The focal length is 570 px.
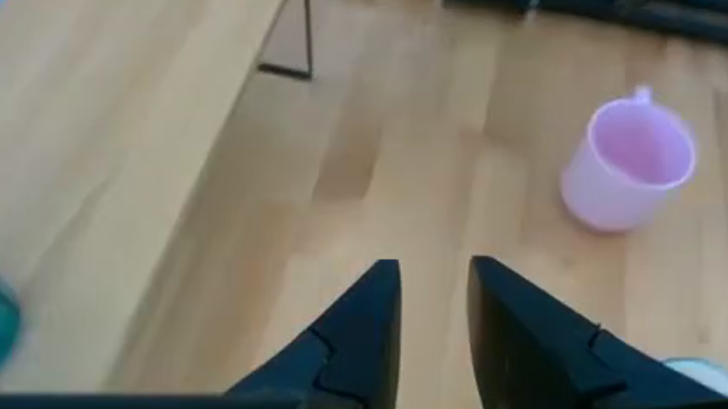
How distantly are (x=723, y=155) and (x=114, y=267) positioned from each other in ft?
1.832

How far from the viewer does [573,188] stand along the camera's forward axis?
486 mm

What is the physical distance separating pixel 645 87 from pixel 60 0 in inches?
21.74

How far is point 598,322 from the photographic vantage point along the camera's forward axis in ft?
1.514

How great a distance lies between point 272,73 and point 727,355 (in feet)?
1.585

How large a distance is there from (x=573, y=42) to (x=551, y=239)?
255mm

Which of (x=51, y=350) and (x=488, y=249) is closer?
(x=51, y=350)

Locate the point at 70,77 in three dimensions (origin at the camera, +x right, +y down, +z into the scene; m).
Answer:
(-0.193, -0.084, 0.371)

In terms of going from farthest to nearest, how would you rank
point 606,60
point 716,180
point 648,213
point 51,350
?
point 606,60
point 716,180
point 648,213
point 51,350

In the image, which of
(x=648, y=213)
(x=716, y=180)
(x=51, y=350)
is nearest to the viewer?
(x=51, y=350)

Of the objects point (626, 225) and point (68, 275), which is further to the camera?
point (626, 225)

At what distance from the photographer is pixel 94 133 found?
13.83 inches

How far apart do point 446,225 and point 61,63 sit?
0.322 m

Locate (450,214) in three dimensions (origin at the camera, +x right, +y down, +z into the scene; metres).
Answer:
(0.078, 0.009, 0.505)

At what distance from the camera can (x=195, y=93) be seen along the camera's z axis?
1.210ft

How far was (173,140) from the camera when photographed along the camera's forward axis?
35.1cm

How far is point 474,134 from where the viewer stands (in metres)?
0.550

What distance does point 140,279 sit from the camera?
0.309 m

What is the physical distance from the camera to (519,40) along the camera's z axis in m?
0.616

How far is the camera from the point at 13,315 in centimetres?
29.1

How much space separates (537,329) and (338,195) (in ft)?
1.444

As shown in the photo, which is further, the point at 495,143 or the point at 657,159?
the point at 495,143

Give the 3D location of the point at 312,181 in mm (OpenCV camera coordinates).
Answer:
(-46, -21, 516)
